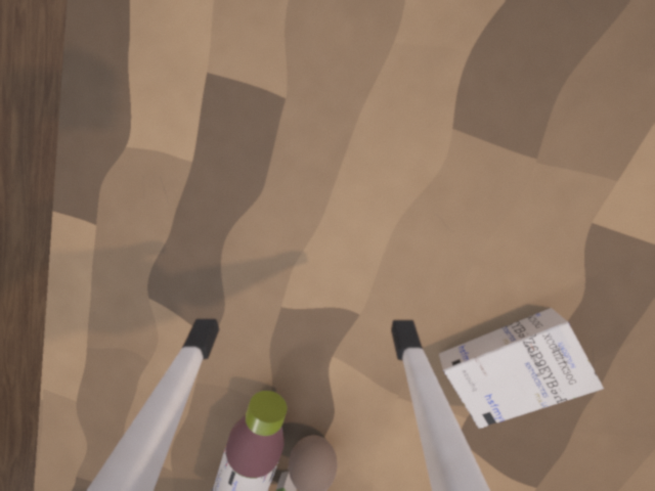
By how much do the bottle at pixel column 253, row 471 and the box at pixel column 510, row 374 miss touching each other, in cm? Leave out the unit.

12.4

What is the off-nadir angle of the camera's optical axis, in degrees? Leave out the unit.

18

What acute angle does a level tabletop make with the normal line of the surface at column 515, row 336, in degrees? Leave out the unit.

1

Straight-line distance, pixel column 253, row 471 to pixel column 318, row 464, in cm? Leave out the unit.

4.9

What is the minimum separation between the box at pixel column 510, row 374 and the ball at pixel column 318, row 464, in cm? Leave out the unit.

11.2

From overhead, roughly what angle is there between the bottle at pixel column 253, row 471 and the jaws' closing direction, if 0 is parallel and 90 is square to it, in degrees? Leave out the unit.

72

